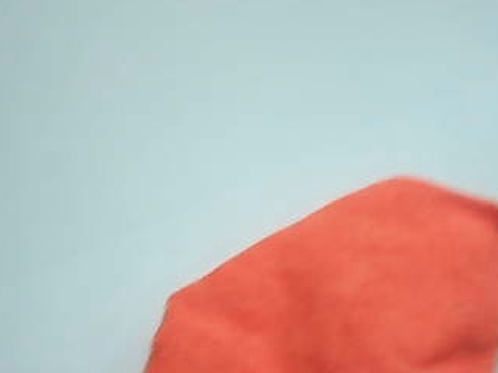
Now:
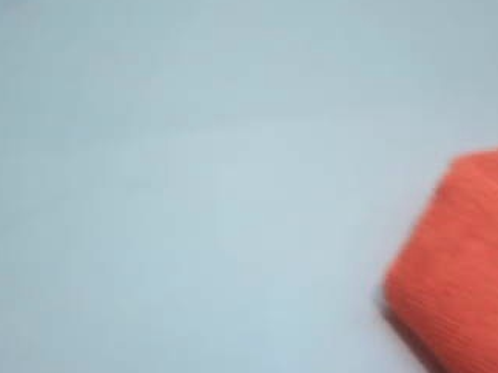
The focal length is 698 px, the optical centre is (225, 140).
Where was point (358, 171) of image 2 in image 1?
[95, 321]
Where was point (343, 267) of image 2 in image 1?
out of view
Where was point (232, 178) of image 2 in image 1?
out of view
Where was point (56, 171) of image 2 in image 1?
out of view
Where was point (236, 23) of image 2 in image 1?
out of view
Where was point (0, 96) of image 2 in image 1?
out of view
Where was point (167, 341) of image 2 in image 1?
out of view
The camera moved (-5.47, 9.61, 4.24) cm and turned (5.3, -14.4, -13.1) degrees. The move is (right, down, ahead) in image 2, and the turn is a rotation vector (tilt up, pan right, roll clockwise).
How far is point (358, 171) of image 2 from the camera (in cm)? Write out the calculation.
In image 1: (95, 321)
Lens distortion: small
With the camera's turn undone = (95, 321) rotated by (-5.3, 14.4, 13.1) degrees = (224, 372)
Disparity in y = 372 - 171 = 201 px
Pixels from centre = 372 - 140 = 232 px
Depth = (focal length * move down - pixels from centre * move ahead) / disparity = (698 * 9.61 - 232 * 4.24) / 201 = (6707.78 - 983.68) / 201 = 5724.1 / 201 = 28.5 cm
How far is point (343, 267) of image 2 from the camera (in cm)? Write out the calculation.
In image 1: out of view, so can't triangulate
Depth by eye ≈ 25.0 cm
